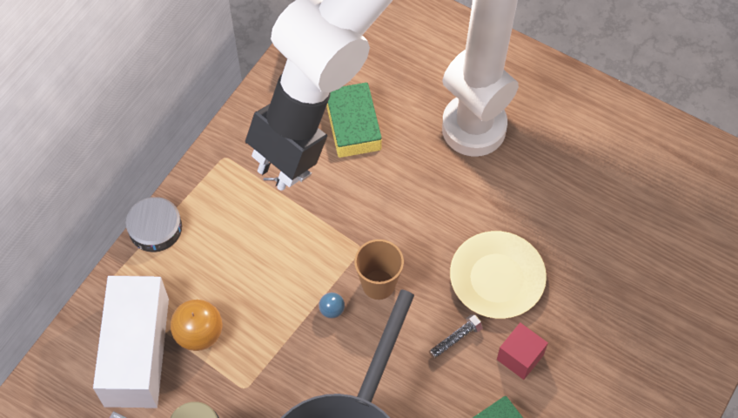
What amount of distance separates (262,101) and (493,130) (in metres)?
0.39

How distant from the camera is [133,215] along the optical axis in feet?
6.32

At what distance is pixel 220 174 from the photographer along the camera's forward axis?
6.565ft

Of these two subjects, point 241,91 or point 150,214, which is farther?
point 241,91

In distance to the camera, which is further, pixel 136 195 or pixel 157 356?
pixel 136 195

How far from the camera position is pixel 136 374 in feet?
5.75

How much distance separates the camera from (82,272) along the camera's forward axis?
2.64m

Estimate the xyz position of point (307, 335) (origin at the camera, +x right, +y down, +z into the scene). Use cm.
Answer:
(-9.4, 19.4, 186.9)

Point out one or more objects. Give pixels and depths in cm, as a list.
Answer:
- bolt (457,335): 184.8 cm
- box (131,342): 177.4 cm

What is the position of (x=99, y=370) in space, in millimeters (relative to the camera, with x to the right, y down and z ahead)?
(-387, 232, 1754)

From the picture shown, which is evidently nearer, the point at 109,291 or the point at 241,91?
the point at 109,291

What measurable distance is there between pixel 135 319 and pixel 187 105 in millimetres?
1001

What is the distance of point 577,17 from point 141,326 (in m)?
1.90

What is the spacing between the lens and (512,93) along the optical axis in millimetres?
1917

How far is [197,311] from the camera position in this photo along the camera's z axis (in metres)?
1.81

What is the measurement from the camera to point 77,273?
2.62m

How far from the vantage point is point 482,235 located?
1.93 meters

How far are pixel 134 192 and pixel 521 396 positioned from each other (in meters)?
1.18
